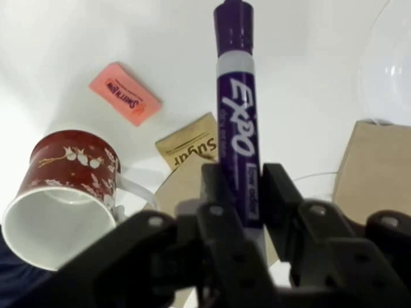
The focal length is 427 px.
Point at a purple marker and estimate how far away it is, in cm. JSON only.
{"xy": [237, 104], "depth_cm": 17.2}
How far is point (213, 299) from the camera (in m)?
0.092
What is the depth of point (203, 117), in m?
0.403
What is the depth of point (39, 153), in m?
0.390
